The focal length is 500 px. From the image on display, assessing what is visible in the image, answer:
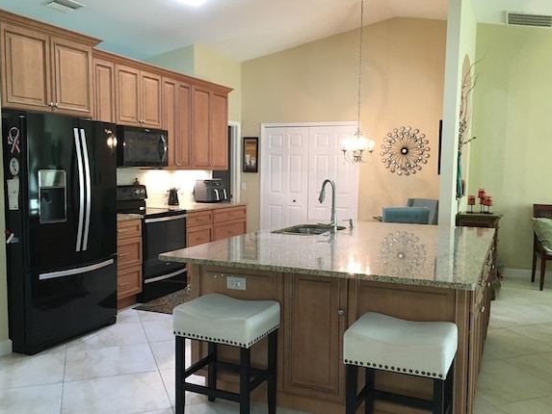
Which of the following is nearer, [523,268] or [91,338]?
[91,338]

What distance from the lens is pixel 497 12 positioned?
226 inches

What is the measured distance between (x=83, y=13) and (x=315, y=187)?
12.7ft

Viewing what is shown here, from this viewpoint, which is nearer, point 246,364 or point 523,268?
point 246,364

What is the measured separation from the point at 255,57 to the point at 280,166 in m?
1.67

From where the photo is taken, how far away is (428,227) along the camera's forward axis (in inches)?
160

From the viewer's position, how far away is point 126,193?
5.12m

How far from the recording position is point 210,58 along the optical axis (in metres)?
6.82

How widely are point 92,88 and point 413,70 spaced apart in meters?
4.21

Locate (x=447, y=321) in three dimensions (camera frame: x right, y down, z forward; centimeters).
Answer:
(81, 54, 234)

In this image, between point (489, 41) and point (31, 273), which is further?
point (489, 41)

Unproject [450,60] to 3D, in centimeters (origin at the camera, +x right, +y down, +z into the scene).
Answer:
(167, -141, 477)

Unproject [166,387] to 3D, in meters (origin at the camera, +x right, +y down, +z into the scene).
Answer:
(-0.67, 1.10, 3.03)

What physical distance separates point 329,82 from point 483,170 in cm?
245

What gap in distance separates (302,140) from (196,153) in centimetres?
194

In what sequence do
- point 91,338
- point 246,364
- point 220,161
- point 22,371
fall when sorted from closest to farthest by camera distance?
point 246,364 < point 22,371 < point 91,338 < point 220,161

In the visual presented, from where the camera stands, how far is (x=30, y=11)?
4.55m

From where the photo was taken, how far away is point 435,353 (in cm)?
202

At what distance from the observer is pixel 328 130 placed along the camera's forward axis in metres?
7.27

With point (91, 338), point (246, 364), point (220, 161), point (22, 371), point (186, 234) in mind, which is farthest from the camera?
point (220, 161)

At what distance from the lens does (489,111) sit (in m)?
6.42

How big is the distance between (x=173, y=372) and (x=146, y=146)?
8.62ft

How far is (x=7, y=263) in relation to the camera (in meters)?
3.58
